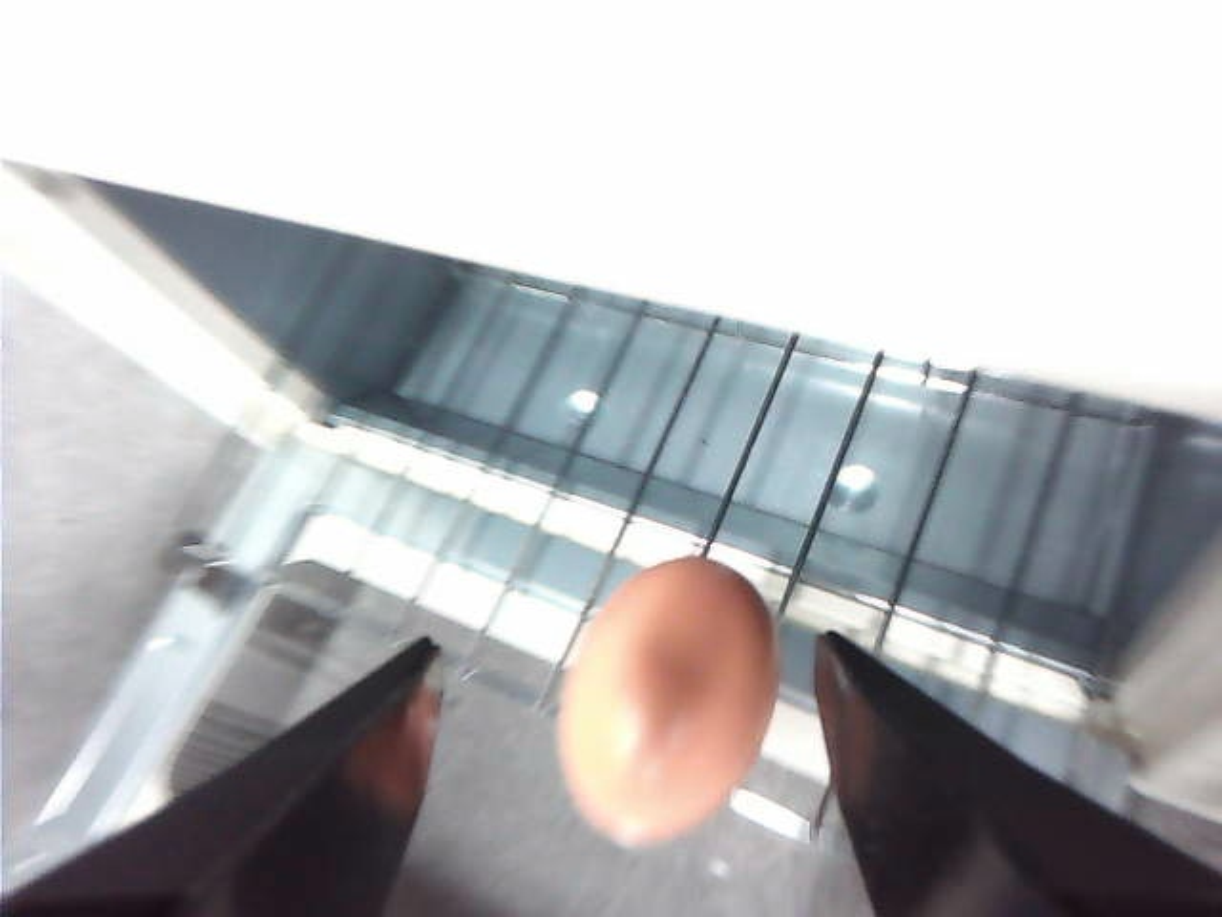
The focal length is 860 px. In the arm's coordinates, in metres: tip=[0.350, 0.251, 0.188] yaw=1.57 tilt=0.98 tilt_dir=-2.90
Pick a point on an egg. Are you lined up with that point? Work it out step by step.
Egg: at (667, 696)
Where the gripper would land if lowered vertically: (711, 741)
Gap right in the image: about -0.006 m
Gap up in the image: about 0.008 m
Image right, in the arm's axes = (cos(yaw), sin(yaw)) = (cos(1.57), sin(1.57)) = (0.001, 1.000)
Image up, in the arm's axes = (-sin(yaw), cos(yaw)) = (-1.000, 0.001)
Move = gap right * image right + gap up * image up = -0.006 * (0.001, 1.000) + 0.008 * (-1.000, 0.001) = (-0.008, -0.006) m
Target = tip + move = (0.350, 0.251) + (-0.008, -0.006) = (0.342, 0.245) m
Distance to move = sqrt((-0.008)^2 + (-0.006)^2) = 0.010 m
Lined up (within 0.02 m)? 0.010 < 0.02, so yes
